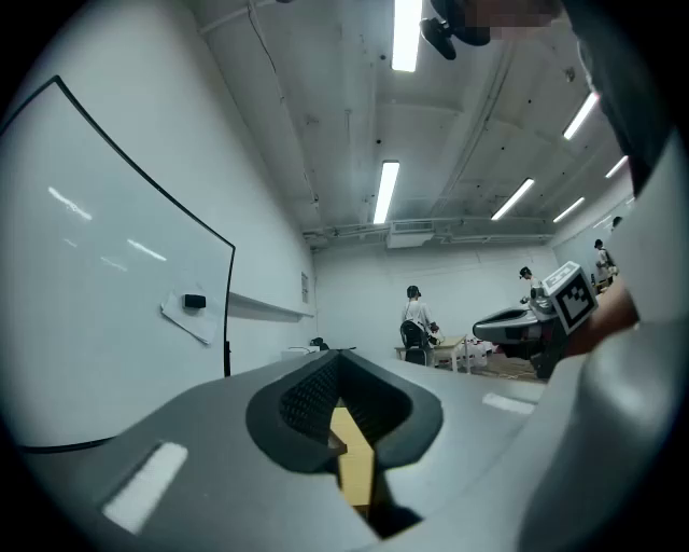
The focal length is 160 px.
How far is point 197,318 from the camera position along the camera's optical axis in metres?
0.585

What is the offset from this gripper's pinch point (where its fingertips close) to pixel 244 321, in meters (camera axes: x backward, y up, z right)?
(-1.254, -0.395, -0.934)

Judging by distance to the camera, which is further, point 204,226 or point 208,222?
point 208,222

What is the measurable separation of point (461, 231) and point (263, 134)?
4.469 m

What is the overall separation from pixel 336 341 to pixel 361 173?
3.224 m

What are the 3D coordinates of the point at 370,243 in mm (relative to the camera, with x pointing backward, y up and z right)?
(-3987, 784, 692)

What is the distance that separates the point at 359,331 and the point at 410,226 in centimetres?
248.4

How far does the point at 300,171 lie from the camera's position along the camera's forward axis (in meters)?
1.960

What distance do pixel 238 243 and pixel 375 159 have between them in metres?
2.234

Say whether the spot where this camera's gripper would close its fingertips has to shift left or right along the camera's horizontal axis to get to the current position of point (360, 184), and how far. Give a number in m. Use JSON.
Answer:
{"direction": "right", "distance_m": 0.277}

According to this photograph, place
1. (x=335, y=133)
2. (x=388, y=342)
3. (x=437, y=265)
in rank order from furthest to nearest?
(x=437, y=265)
(x=388, y=342)
(x=335, y=133)

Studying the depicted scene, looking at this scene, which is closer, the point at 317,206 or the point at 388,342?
the point at 317,206

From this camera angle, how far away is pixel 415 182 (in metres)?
2.601

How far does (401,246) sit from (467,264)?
6.303ft

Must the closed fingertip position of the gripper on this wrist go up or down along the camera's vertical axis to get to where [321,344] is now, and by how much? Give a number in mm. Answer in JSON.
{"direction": "down", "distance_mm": 1354}

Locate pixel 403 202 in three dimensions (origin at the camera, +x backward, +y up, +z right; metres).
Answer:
(-3.034, 1.471, 1.219)

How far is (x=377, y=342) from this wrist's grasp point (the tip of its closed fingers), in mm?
3517

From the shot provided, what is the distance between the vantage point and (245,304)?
1423 mm

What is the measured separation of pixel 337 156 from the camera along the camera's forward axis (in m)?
2.018

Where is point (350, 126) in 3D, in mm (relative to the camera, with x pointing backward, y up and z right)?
(-1623, 1857, 90)

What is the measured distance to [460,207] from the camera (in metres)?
3.377

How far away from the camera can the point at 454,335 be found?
3.151 m

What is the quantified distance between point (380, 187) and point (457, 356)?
3.578 metres

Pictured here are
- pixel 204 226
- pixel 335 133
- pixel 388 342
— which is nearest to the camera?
pixel 204 226

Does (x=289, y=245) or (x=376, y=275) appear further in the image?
(x=376, y=275)

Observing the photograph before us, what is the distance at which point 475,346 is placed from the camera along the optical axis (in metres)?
2.571

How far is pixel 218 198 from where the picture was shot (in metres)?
0.943
